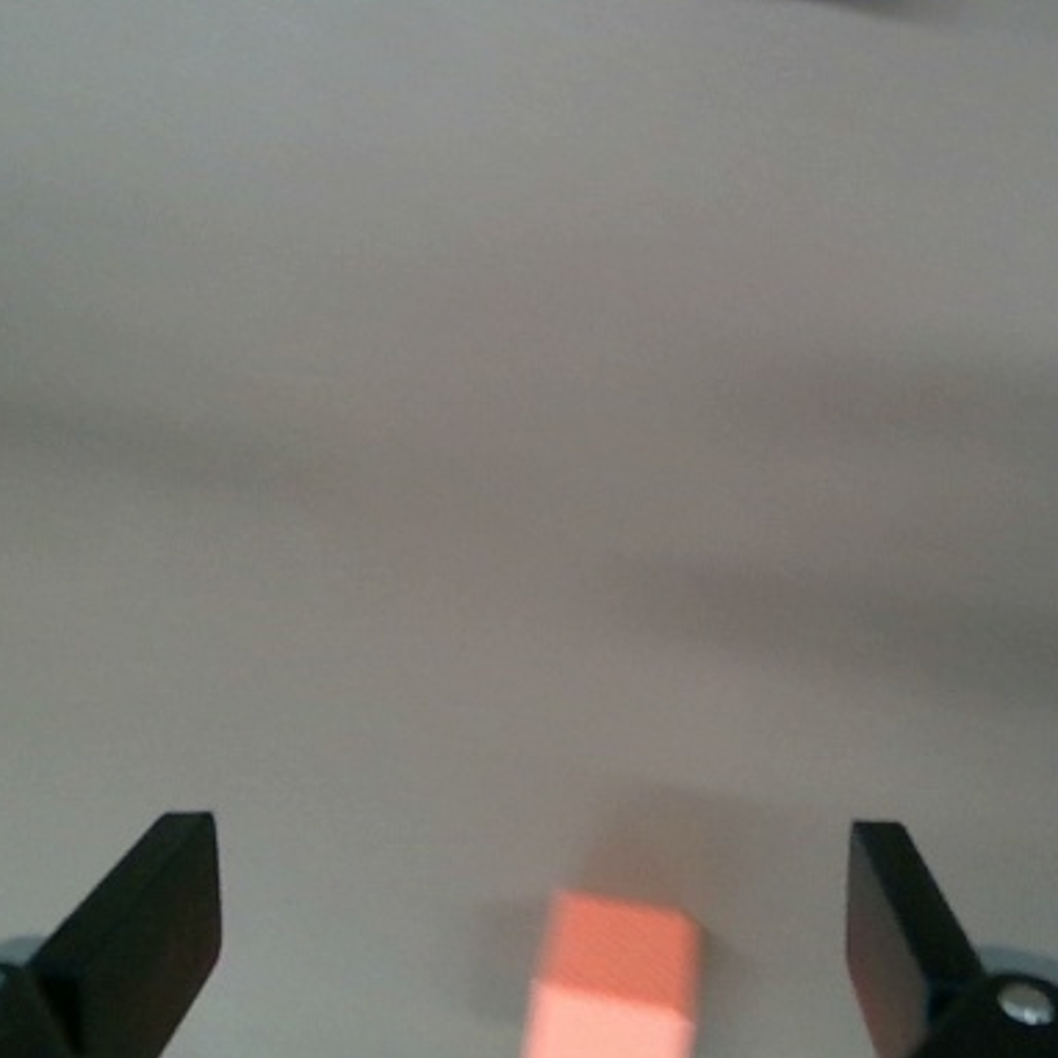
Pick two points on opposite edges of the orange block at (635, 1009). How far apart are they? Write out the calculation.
True span ≈ 6.7 cm
Opposite edges: (529, 996), (694, 1017)
Span in the image = √((694 − 529)² + (1017 − 996)²) = 166 px
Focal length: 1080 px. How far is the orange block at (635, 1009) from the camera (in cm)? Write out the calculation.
Distance from the camera = focal length × true span ÷ span in the image = 1080 × 6.7 ÷ 166 = 43.6 cm
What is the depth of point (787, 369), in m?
0.407
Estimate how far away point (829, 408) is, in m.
0.409
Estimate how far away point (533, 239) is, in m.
0.401
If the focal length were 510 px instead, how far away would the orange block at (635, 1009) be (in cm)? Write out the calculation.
Distance from the camera = focal length × true span ÷ span in the image = 510 × 6.7 ÷ 166 = 20.6 cm
